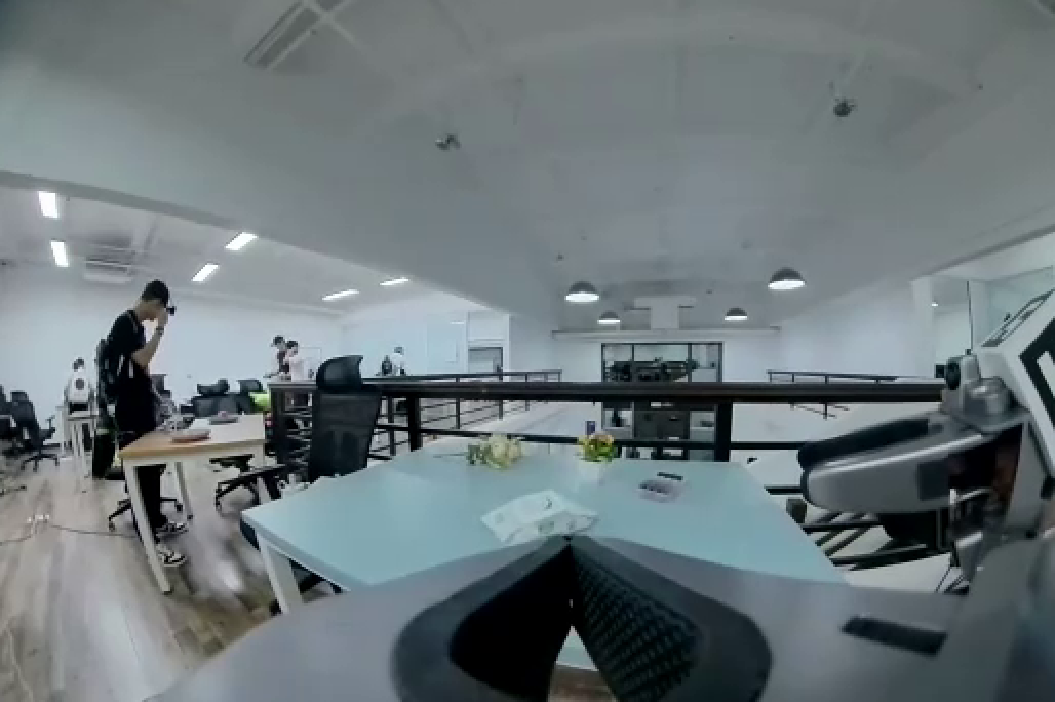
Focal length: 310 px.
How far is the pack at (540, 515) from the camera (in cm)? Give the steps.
Actual size: about 19.7 cm
Opposite edges: (485, 525), (585, 508)
Size in pixels = sqrt((585 - 485)^2 + (525 - 508)^2) = 101 px
Distance = focal length * actual size / size in pixels = 310 * 19.7 / 101 = 60.5 cm
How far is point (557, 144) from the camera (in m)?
2.79
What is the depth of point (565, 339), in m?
6.65
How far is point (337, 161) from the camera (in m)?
1.96
